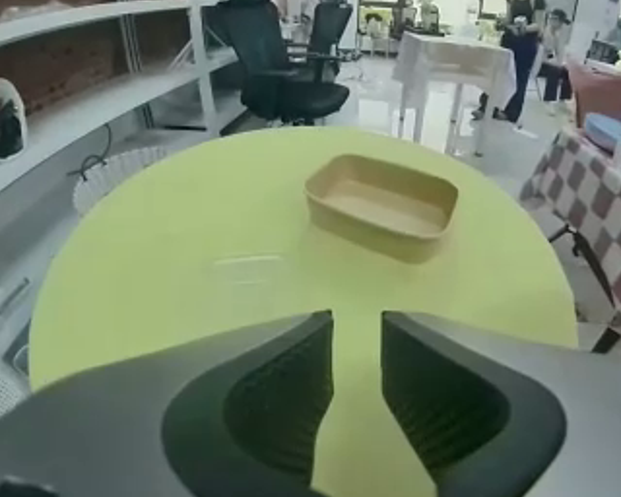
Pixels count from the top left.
Is the table at x=156, y=257 or the office chair at x=280, y=63 the nearer one? Reply in plain English.
It's the table.
How far does the office chair at x=280, y=63 sit from the tray at x=383, y=204? Reply in plain English.
I get 172 cm.
How much distance separates the camera from the tray at x=383, y=204? Reply in plain English.
Looks like 36 cm.
Say the depth of the point at x=218, y=55. Reply in plain English.
Approximately 191 cm.
Please determine how far apart the point at x=218, y=55 and the table at x=156, y=257 are. Reply in plain English.
That's roughly 223 cm.
